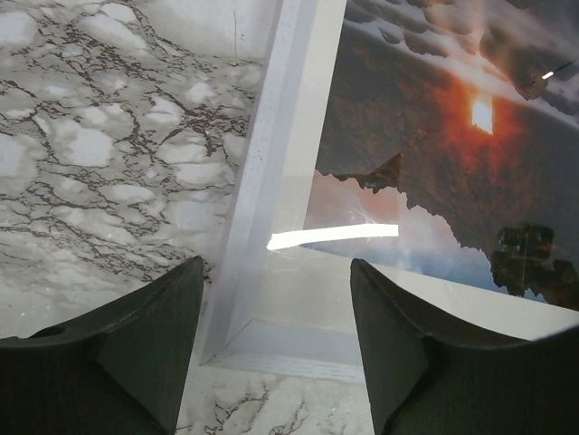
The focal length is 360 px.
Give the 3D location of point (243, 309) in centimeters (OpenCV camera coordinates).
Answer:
(-2.8, 5.0, 20.2)

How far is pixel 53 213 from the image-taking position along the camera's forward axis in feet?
0.588

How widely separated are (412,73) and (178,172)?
0.180 metres

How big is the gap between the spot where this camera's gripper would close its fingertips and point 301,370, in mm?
78

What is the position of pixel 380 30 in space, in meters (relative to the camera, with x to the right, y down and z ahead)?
(0.063, -0.136, 0.251)

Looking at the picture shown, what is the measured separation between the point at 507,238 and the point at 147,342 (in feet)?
0.881

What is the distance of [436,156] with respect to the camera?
0.254m

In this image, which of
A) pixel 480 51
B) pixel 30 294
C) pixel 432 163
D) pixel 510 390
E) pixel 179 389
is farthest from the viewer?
pixel 480 51

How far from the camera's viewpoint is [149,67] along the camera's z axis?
203mm

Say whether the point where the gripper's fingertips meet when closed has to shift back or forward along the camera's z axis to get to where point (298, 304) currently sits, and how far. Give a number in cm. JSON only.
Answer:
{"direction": "forward", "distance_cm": 6.2}

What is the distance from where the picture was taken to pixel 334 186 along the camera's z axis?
0.737 feet

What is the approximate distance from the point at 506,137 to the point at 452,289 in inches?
5.22

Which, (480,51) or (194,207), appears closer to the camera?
(194,207)

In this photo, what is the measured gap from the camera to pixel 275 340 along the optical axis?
204 mm

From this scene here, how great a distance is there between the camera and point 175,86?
20.7 cm

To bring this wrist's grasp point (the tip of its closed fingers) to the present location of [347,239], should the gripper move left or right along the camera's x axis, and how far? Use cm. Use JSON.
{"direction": "right", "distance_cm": 4.2}

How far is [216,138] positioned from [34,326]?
135 mm

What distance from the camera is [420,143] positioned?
9.87 inches

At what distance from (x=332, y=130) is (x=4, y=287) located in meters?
0.197

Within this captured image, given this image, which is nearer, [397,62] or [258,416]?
[258,416]

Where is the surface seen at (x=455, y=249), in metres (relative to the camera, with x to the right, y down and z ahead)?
(0.116, 0.020, 0.250)

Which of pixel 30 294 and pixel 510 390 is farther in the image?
pixel 30 294

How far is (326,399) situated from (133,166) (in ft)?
0.581

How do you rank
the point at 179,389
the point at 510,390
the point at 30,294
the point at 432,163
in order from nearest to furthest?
the point at 510,390
the point at 179,389
the point at 30,294
the point at 432,163

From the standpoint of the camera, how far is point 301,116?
0.731 feet

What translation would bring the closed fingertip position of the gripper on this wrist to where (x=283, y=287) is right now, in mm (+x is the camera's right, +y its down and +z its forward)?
(1, 20, 60)

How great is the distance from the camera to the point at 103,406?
0.071 m
